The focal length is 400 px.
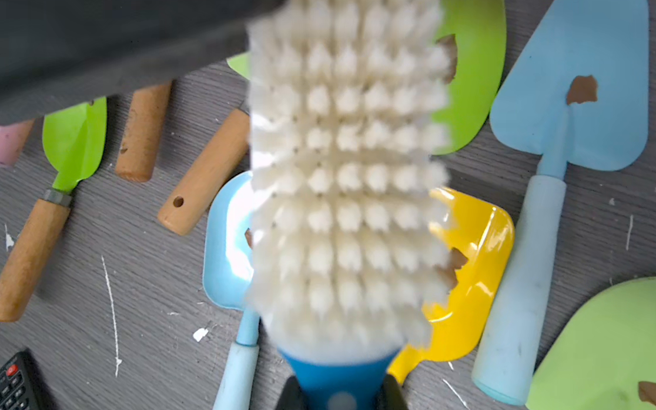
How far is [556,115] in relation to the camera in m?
0.197

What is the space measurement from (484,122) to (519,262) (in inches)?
2.85

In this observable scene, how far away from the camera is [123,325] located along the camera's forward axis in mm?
294

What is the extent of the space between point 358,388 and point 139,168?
9.03 inches

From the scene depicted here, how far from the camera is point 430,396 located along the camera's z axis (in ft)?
0.727

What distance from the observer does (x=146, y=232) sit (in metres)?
0.292

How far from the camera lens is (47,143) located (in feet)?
1.045

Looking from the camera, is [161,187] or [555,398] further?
[161,187]

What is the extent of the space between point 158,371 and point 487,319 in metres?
0.217

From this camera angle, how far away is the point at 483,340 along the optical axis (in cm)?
19.1

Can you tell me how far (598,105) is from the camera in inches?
7.45

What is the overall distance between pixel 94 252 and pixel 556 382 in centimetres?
31.0

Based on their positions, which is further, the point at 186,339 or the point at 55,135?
the point at 55,135

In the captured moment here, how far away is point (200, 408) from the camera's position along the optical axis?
0.888ft

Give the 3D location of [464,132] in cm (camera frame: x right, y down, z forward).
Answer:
(7.7, -3.9, 21.6)

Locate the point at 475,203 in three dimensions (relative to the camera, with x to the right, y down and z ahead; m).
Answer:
(0.075, -0.001, 0.197)

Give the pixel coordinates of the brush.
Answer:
(346, 155)

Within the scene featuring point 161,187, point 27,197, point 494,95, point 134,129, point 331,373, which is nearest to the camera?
point 331,373
